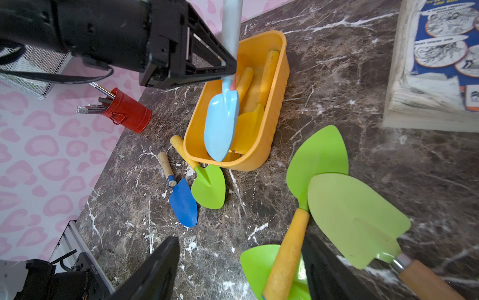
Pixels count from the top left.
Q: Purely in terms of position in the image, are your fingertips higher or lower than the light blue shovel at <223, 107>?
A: Lower
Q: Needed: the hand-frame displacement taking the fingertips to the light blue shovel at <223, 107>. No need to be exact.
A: 2 cm left; 3 cm up; 17 cm forward
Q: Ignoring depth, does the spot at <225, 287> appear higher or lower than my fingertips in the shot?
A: Lower
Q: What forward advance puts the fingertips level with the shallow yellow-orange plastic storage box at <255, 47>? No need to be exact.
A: 32 cm
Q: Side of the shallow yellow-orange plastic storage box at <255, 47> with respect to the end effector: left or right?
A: Right
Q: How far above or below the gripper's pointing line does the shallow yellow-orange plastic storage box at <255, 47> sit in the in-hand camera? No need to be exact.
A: 11 cm up
